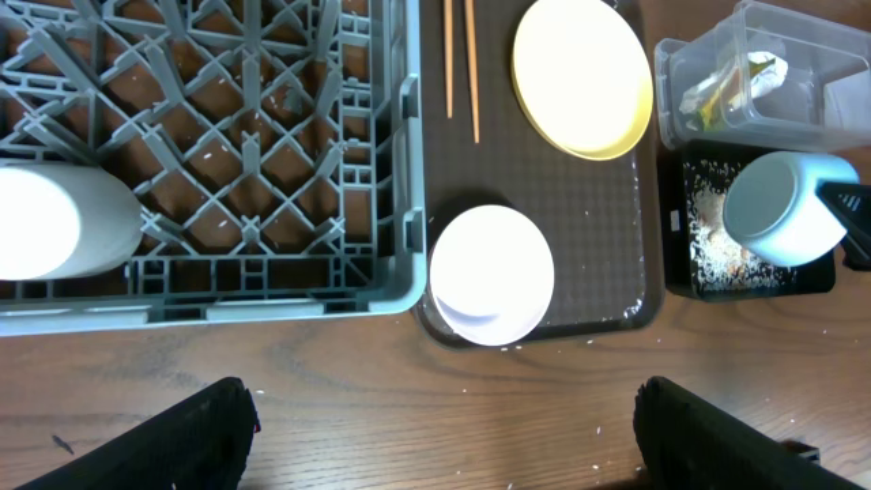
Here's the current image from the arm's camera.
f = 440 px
Which lateral direction should the end effector move to line up with the white cup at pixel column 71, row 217? left
Imagine someone sliding the black tray at pixel column 588, row 199 over to the white cup. Right or left, in the image? left
The white cup stays put; to reach it, must the black tray at pixel column 588, row 199 move farther from the camera or closer to it? closer
